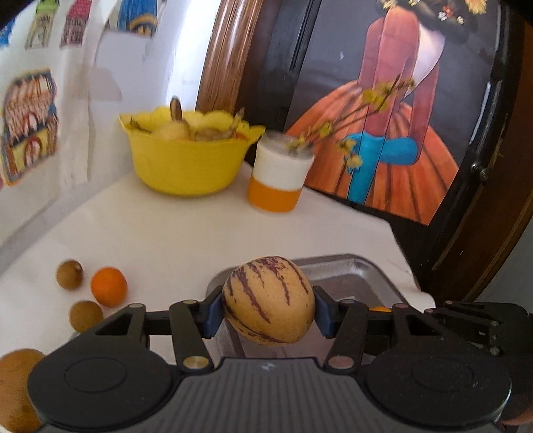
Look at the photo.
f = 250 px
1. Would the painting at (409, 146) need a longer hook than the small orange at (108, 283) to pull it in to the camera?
yes
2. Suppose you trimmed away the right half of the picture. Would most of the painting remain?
no
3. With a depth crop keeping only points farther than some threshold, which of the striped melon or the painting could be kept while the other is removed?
the painting
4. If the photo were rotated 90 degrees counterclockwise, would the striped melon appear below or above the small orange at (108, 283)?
above
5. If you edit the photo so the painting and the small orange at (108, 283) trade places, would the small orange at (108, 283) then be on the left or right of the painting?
right
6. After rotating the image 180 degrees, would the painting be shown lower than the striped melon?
yes
